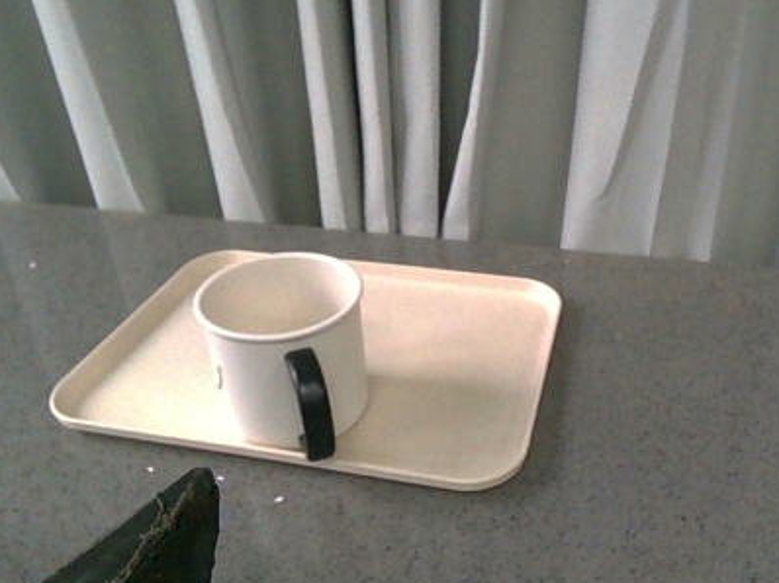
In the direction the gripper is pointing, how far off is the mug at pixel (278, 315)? About 352 mm.
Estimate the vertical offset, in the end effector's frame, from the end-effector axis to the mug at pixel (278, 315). Down by 175 mm.
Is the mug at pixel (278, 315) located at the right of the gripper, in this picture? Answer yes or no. no
